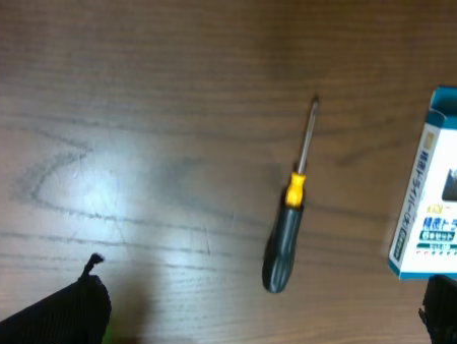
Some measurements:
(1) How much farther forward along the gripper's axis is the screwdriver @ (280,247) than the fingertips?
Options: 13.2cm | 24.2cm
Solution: 13.2cm
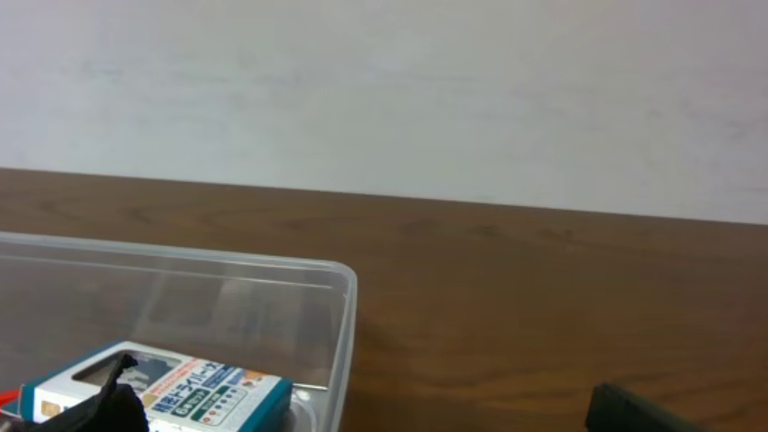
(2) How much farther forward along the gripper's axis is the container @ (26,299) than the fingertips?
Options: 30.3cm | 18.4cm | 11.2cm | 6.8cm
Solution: 18.4cm
